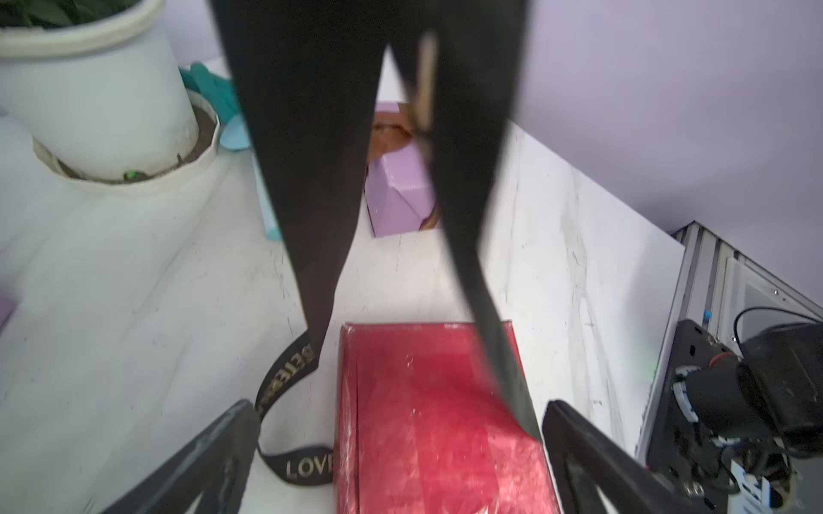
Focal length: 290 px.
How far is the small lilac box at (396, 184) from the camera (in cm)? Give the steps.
Real size ≈ 8.5 cm
Edges: (389, 153), (408, 231)
Apparent size = √((408 − 389)² + (231 − 153)²) = 80 px
Distance = focal length × real size / apparent size = 290 × 8.5 / 80 = 30.8 cm
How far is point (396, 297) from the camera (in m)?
0.31
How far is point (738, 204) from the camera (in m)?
0.45
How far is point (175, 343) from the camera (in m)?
0.25
